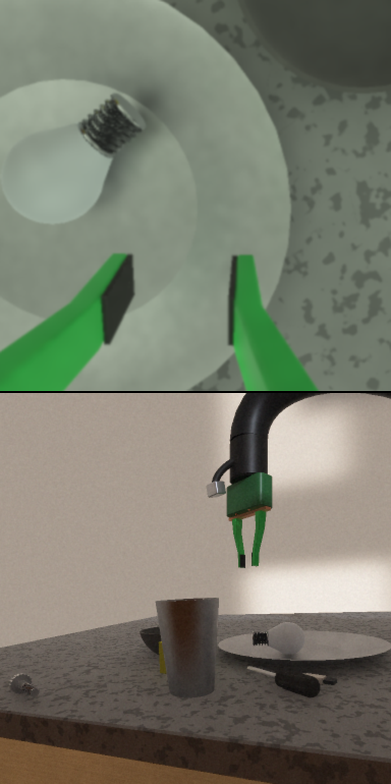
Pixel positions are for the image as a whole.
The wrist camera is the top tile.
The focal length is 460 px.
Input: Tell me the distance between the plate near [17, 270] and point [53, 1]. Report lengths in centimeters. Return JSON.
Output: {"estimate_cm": 16.6}
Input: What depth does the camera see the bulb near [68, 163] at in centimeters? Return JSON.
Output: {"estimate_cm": 24.8}
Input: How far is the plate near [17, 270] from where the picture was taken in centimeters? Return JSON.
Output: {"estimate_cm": 31.5}
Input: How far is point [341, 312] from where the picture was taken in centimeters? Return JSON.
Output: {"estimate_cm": 30.0}
